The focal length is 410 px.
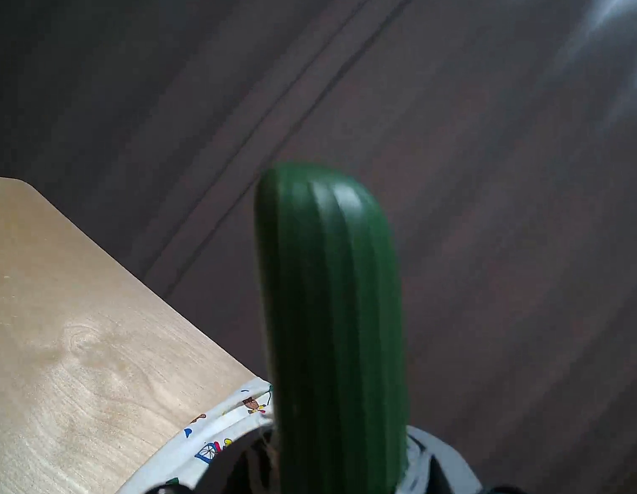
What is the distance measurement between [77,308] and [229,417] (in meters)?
0.183

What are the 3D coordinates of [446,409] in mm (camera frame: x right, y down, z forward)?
(376, 475, 1133)

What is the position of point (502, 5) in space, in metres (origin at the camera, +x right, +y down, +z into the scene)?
(0.511, -0.695, 1.112)

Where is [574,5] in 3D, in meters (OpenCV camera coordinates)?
(0.749, -0.737, 1.110)

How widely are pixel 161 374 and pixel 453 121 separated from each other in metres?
1.012

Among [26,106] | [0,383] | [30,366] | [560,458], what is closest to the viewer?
[0,383]

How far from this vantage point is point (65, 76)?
116.3cm

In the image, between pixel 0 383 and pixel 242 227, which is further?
pixel 242 227

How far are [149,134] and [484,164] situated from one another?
92.9cm

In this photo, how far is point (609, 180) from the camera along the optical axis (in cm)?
109.7

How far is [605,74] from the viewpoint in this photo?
1.109m

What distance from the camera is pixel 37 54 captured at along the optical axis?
1.169 meters

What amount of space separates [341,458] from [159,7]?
1.364 m

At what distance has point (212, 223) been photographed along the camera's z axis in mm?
1152

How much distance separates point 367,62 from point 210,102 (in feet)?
1.439

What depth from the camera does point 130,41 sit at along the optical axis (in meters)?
1.151

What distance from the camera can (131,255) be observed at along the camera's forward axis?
3.836 feet

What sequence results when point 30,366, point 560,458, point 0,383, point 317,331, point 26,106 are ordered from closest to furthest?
point 317,331
point 0,383
point 30,366
point 560,458
point 26,106

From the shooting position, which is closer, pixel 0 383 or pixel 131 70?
pixel 0 383

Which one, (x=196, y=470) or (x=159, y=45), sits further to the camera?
(x=159, y=45)

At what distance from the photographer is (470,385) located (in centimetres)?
112.5

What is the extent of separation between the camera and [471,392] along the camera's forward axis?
112.4 cm

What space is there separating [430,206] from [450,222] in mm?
71
